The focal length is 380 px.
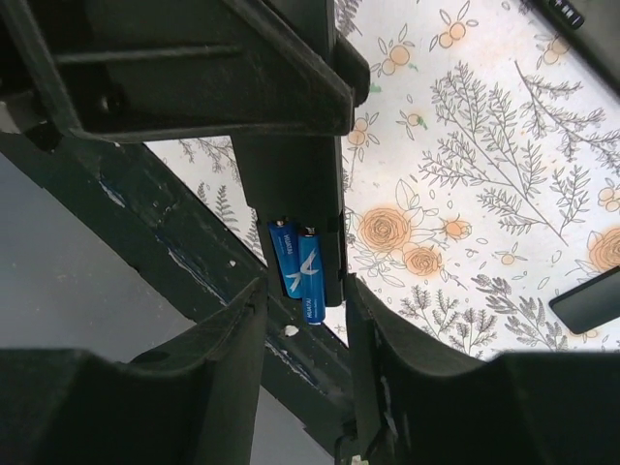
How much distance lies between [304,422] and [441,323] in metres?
0.22

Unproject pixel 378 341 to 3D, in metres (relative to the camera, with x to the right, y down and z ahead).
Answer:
(0.015, 0.024, 0.086)

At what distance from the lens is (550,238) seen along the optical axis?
28.0 centimetres

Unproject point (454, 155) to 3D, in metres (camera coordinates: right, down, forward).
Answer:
(0.102, -0.058, 0.269)

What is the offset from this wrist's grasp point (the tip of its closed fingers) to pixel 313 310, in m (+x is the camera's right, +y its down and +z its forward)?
(0.003, 0.014, 0.023)

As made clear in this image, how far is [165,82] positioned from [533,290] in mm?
305

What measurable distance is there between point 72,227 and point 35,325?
187 mm

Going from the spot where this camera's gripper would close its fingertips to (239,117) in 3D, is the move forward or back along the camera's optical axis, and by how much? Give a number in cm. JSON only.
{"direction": "back", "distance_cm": 3.6}

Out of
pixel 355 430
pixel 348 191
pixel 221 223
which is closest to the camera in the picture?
pixel 348 191

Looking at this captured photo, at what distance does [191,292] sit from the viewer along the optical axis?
389mm

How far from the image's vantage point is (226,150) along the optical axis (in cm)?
30.8

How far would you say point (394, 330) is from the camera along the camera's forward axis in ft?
0.30

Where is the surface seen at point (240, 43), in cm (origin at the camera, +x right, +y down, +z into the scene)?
(-1.8, -5.1, 9.9)

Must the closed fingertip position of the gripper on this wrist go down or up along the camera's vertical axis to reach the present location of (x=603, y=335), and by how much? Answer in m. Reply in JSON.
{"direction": "down", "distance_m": 0.061}

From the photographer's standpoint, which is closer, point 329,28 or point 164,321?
point 329,28

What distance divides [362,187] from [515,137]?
110 millimetres

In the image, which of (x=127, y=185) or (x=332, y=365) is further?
(x=332, y=365)

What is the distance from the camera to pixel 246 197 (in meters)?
0.15

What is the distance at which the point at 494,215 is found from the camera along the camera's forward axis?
0.28 meters

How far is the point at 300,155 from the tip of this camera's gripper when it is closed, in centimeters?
5.1

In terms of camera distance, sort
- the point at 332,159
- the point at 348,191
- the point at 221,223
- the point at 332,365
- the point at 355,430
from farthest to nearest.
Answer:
the point at 355,430
the point at 332,365
the point at 221,223
the point at 348,191
the point at 332,159

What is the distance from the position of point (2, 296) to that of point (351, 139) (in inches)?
18.93

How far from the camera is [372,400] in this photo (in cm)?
8.6

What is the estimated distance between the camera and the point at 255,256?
353 mm

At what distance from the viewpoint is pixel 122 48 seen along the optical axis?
10.2cm

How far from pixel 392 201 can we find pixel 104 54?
0.23 m

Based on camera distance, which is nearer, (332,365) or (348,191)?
(348,191)
